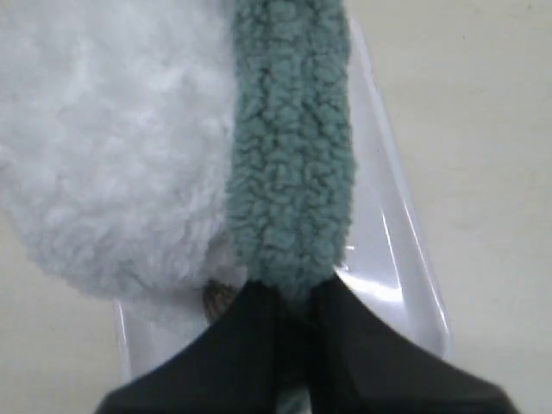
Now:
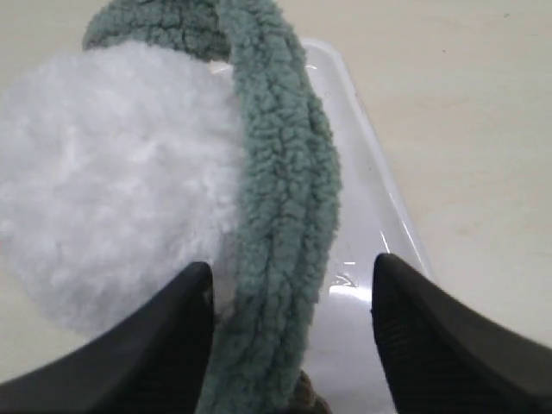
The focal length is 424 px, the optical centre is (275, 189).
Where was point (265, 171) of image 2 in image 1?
moved
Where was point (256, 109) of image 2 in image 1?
moved
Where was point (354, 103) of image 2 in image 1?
[370, 80]
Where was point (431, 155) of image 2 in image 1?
[442, 145]
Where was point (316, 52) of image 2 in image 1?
hidden
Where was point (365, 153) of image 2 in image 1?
[375, 134]
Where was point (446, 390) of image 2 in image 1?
on the gripper
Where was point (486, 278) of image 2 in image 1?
[483, 276]
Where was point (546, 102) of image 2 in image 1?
out of view
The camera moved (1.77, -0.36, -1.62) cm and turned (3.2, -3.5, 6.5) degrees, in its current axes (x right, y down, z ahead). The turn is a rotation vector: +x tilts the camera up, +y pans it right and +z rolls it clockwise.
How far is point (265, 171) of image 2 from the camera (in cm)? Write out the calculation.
Match in image 1: it moved, so can't triangulate
Depth ≈ 11.9 cm
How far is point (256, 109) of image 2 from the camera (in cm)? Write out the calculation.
Match in image 1: it moved, so can't triangulate
Depth ≈ 12.3 cm
